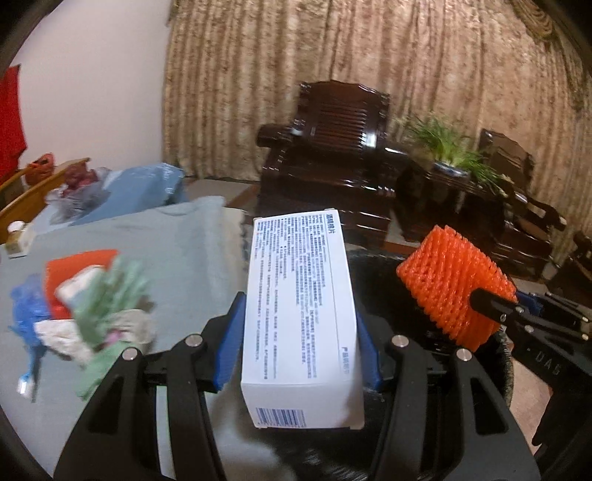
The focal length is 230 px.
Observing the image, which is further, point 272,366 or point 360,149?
point 360,149

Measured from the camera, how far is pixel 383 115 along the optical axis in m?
1.43

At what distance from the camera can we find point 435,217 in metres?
1.52

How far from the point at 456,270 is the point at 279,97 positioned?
2.06 m

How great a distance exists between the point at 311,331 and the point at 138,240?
40.3cm

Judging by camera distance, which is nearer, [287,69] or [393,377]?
[393,377]

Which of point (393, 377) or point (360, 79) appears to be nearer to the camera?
point (393, 377)

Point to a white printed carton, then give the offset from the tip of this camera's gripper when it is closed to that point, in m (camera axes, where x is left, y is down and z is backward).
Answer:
[302,307], offset (-0.002, -0.004, 0.025)

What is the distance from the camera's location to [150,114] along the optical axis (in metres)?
1.74

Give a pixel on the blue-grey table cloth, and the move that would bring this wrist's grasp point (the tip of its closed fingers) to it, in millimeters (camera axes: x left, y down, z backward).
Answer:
(178,252), offset (199, -19, -212)

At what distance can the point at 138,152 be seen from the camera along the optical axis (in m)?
1.77

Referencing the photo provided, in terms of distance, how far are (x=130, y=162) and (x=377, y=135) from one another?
2.27 meters

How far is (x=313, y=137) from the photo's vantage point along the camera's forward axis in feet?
5.29

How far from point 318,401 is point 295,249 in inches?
3.19

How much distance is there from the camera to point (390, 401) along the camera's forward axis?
0.05 metres

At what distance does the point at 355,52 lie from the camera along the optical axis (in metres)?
1.33

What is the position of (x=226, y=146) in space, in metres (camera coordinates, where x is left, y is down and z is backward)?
(0.706, -0.951, -2.036)

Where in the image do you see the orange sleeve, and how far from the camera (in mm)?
(455, 289), 144 mm

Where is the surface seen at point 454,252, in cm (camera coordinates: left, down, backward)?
(-13.0, 0.8, -15.7)

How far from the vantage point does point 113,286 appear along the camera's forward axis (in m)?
0.18
